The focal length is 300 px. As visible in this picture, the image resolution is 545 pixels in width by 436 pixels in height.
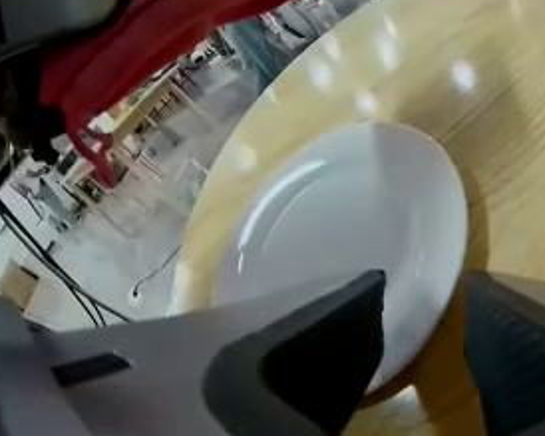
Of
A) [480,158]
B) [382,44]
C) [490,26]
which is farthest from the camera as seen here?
[382,44]

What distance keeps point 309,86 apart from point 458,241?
0.254 metres

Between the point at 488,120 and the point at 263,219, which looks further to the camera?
the point at 263,219

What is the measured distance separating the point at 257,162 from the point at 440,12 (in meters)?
0.234

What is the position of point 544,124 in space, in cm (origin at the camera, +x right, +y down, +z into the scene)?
(12.8, -3.9, 9.9)

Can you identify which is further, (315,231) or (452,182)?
(315,231)

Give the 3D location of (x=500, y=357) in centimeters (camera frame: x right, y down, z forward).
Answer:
(6.0, 4.7, 7.3)

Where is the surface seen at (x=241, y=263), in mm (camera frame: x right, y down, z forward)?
(-20, 29, 209)

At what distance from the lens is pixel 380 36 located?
0.872ft

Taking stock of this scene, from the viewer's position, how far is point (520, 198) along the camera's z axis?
0.099 metres

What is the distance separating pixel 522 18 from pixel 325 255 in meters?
0.225

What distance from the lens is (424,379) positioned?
4.13 inches

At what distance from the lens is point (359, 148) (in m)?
0.181

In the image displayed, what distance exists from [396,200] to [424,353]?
74 millimetres

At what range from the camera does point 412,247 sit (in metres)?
0.126

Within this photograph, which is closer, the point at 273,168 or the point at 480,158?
the point at 480,158

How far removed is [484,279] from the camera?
85 millimetres

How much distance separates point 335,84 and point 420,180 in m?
0.173

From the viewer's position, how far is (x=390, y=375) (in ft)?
0.352

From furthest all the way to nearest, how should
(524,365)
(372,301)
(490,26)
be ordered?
(490,26) > (372,301) > (524,365)

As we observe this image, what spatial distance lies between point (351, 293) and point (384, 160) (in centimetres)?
9.4

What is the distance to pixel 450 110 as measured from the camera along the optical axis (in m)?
0.150

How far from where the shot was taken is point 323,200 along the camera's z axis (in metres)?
0.191
